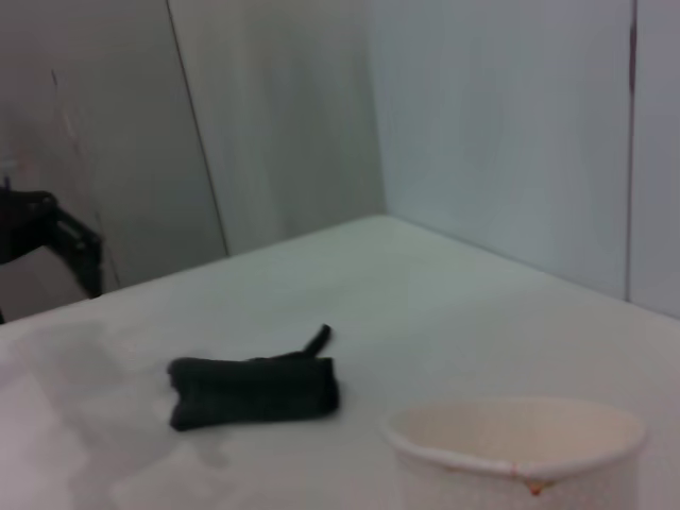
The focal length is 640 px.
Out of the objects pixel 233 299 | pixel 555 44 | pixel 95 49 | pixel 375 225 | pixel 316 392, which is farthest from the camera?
pixel 95 49

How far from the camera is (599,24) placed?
0.487 meters

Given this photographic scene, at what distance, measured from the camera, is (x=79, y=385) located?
54.1cm

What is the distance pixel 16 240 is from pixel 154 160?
55.86 inches

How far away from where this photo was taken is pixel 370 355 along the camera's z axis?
52.2 cm

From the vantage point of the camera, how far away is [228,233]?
197.9 centimetres

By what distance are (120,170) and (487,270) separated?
4.626 ft

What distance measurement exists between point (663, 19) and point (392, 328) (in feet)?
1.010

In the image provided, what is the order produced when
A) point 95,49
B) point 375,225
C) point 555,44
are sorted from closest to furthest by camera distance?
point 555,44
point 375,225
point 95,49

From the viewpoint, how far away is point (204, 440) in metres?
0.446

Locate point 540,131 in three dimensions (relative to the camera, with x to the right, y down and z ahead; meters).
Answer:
(0.171, -0.111, 0.573)

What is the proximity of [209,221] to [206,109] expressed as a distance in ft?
1.099

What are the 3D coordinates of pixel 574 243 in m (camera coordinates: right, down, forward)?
(0.203, -0.012, 0.577)

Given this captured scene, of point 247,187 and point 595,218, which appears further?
point 247,187

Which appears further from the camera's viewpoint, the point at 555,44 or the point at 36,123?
the point at 36,123

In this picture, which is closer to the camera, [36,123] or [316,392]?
[316,392]

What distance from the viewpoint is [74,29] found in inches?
64.24

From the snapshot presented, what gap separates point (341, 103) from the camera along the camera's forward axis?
3.837 feet

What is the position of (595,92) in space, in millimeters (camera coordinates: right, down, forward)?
(195, -129, 509)

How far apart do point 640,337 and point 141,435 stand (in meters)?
0.377

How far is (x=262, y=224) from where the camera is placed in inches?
67.32

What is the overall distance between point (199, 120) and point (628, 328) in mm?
1583

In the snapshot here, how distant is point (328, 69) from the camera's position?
3.839ft
